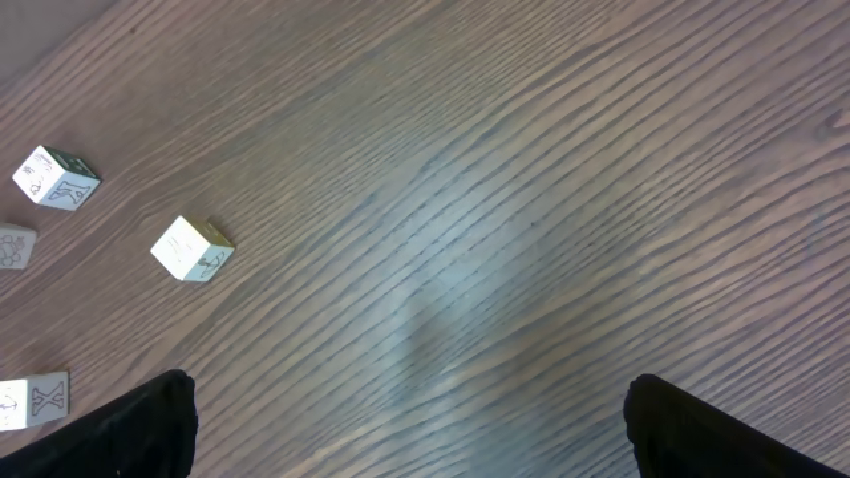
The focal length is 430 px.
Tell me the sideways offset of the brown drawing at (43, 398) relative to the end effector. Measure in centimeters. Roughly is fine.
25 centimeters to the left, approximately.
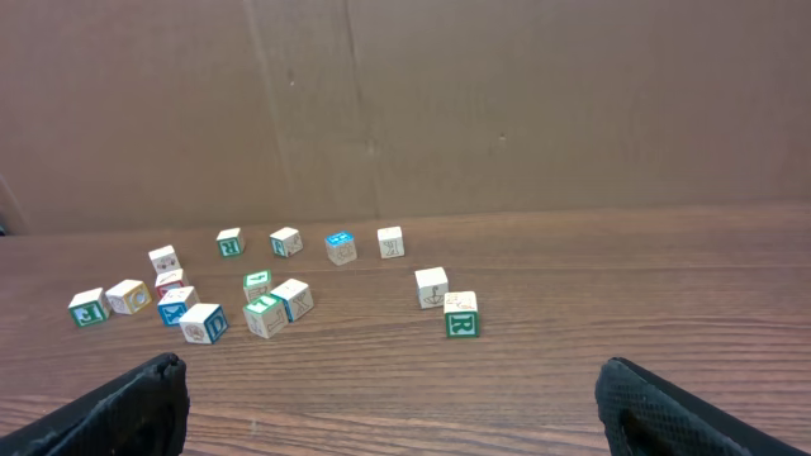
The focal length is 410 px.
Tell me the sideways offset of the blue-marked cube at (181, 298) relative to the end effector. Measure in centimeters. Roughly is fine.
25 centimeters to the left, approximately.
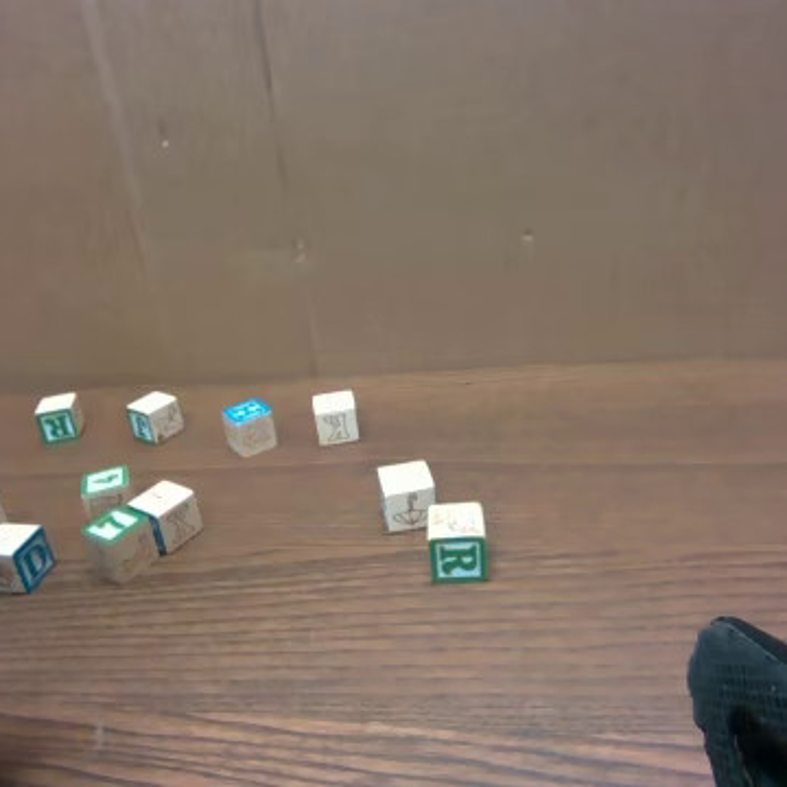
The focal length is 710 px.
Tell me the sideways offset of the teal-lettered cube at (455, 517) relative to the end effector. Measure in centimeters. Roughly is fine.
5 centimeters to the right, approximately.
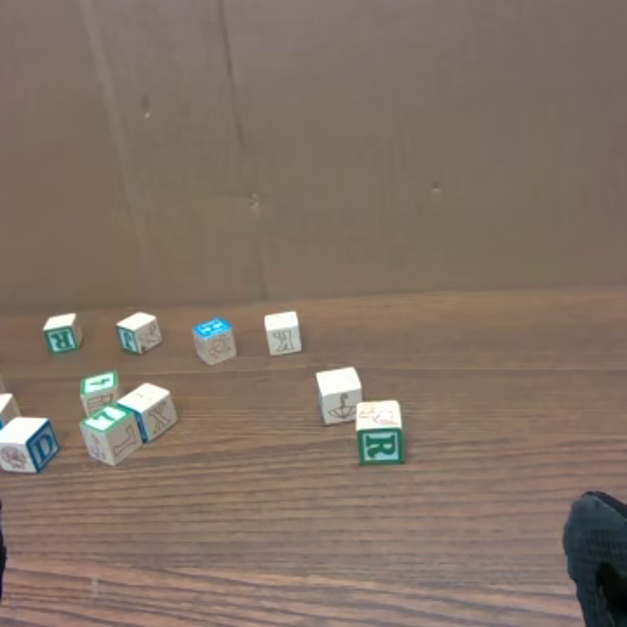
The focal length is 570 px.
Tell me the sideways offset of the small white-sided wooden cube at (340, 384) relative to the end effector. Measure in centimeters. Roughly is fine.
3 centimeters to the right, approximately.
